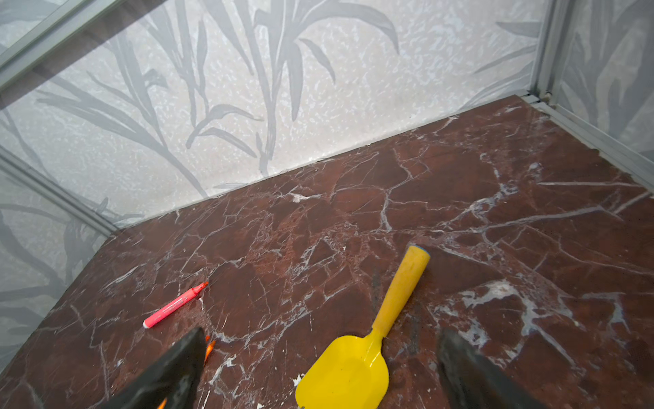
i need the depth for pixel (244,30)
0.413 m
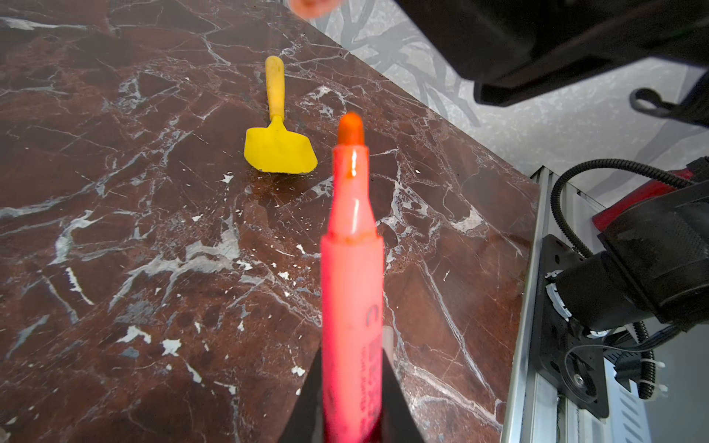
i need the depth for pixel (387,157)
0.350 m
